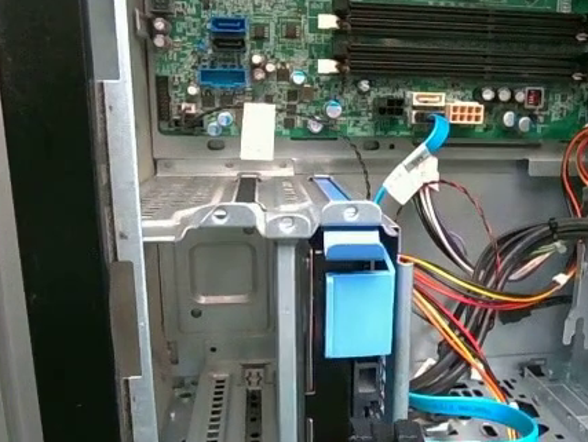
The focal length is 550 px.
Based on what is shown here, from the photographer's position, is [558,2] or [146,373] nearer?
[146,373]

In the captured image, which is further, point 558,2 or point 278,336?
point 558,2

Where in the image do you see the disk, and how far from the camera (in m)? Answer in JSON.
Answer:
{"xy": [360, 295], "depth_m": 0.159}

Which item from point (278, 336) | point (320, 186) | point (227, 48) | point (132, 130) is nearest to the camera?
point (132, 130)

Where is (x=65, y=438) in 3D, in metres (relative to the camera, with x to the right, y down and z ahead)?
(-0.058, 0.056, 0.144)

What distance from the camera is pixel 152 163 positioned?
0.955 feet

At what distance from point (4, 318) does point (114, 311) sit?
0.692 ft

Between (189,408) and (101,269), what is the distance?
173 millimetres

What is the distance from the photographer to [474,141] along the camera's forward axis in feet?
0.977

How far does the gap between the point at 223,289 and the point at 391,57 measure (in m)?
0.158

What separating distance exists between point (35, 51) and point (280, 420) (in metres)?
0.121

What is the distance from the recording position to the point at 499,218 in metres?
0.318

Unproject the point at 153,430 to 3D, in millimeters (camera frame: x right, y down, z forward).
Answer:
(-39, 58, 153)

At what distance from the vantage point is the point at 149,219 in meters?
0.169

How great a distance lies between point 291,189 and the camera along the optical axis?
227 mm

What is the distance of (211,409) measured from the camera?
0.275m

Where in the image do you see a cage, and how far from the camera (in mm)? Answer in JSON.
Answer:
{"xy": [221, 218], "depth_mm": 151}

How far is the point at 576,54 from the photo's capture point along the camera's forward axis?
28.3 centimetres

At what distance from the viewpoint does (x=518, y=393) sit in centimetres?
31.5
